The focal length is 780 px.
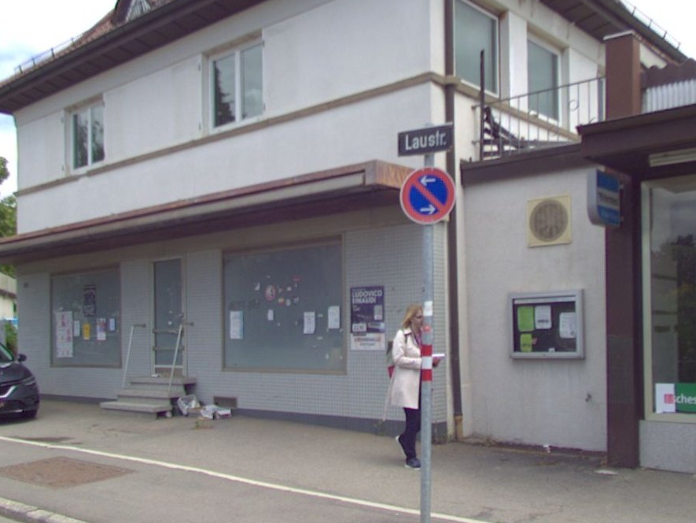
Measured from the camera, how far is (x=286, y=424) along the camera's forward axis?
11.2m

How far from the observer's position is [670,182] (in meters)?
8.16

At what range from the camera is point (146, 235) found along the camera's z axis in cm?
1273

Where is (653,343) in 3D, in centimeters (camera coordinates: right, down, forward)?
(315, 83, 817)

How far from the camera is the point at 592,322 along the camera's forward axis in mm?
9357

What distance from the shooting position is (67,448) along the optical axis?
9784 millimetres

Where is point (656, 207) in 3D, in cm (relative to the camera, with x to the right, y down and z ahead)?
(323, -54, 843)

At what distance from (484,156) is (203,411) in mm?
5700

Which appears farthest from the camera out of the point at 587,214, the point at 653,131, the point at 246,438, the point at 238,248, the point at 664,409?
the point at 238,248

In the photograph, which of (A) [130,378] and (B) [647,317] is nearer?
(B) [647,317]

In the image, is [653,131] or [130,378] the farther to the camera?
[130,378]

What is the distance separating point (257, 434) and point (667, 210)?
229 inches

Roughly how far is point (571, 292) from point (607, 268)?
1.59 feet

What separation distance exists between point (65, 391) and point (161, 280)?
12.2ft

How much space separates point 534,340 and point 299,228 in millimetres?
3698

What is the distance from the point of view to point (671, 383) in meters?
8.03

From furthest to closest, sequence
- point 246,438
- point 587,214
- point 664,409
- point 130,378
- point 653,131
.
point 130,378 → point 246,438 → point 587,214 → point 664,409 → point 653,131

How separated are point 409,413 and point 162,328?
679cm

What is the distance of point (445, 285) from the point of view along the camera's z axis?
10.1 metres

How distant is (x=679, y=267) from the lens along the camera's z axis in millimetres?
9307

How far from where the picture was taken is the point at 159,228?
12.0 meters

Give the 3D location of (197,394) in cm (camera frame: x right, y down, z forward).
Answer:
(-250, 213, 1280)

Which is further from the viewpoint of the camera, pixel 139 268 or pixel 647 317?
pixel 139 268
